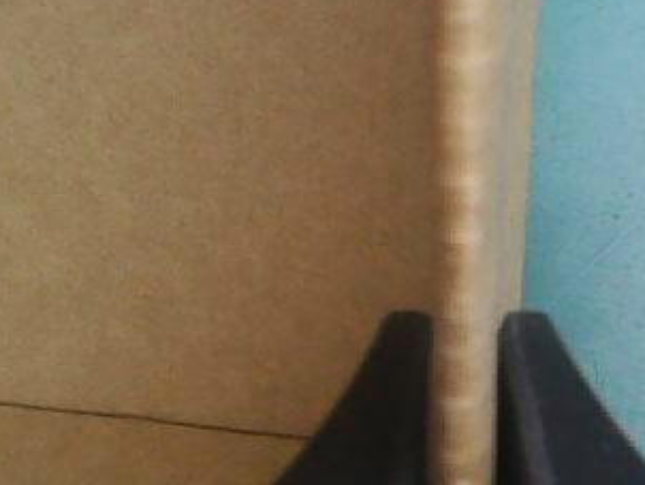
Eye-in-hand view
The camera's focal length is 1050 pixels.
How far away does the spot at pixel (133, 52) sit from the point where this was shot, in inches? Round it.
About 8in from the camera.

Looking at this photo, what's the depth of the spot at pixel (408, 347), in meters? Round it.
I'd say 0.11m.

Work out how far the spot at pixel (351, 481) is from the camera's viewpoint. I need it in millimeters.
Its depth is about 86mm.

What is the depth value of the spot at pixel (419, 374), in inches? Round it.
The depth is 4in.

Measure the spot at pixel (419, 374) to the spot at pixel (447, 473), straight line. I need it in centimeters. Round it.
I'd say 1cm.

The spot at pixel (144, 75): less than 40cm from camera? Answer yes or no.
yes

